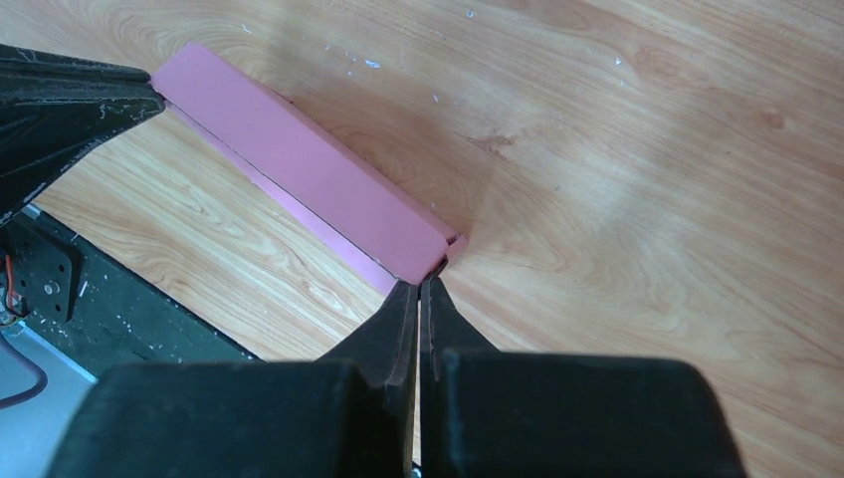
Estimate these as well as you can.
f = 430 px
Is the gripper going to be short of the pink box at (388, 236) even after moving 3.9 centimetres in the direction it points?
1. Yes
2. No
2
